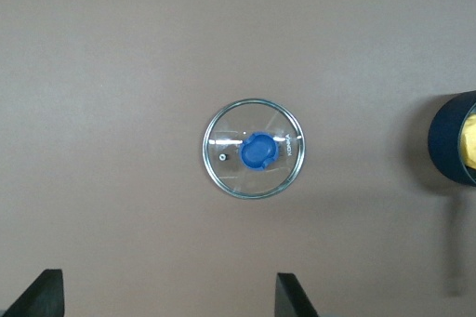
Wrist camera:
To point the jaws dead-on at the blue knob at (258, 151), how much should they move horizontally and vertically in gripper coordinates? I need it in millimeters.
You'd move 112 mm right and 37 mm up.

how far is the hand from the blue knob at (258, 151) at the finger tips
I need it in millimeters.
That's about 414 mm.

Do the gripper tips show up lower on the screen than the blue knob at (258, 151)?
Yes.

